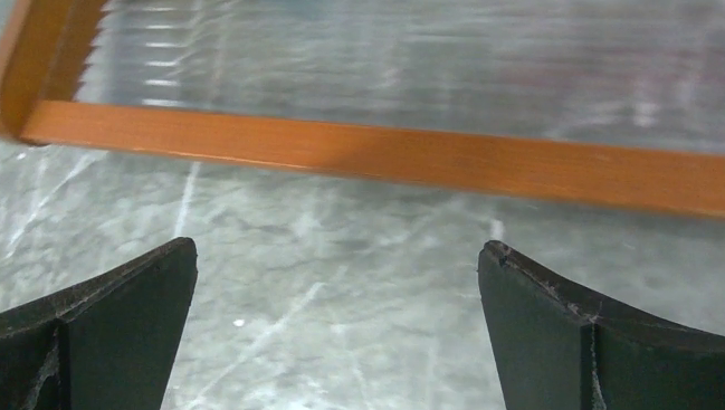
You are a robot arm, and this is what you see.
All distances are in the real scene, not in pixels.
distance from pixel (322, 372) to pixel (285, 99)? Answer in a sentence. Pixel (322, 372) and pixel (285, 99) sit about 5.2 in from each other.
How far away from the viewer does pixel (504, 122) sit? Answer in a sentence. The z-distance from the camera to pixel (504, 122) is 8.2 in.
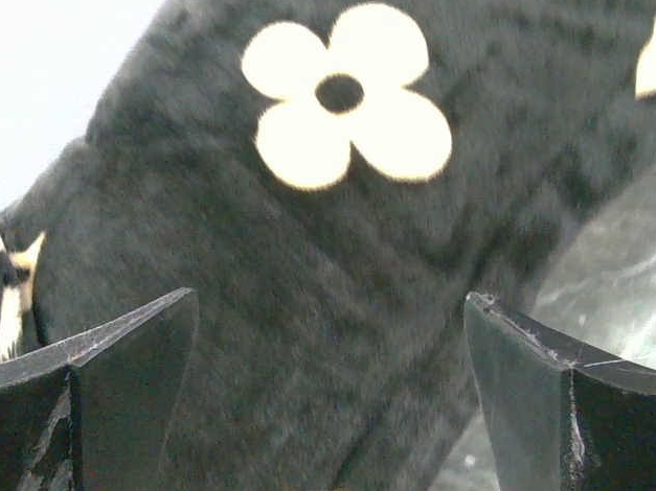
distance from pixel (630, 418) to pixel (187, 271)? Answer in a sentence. Pixel (630, 418) and pixel (187, 271) sit about 8.0 in from each other.
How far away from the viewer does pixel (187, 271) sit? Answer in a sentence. The z-distance from the camera to pixel (187, 271) is 9.1 in.
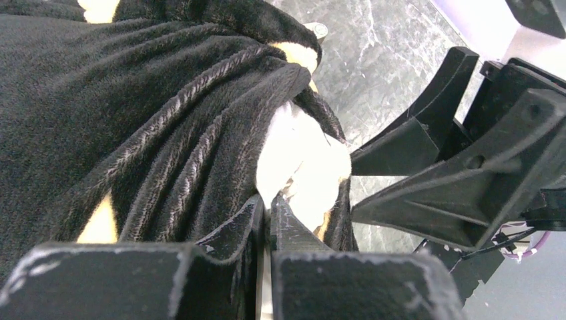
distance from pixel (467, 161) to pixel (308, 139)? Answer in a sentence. Pixel (467, 161) and pixel (308, 139) sit about 3.5 in from each other.
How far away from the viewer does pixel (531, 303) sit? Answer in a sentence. The z-distance from the camera to pixel (531, 303) is 19.4 in.
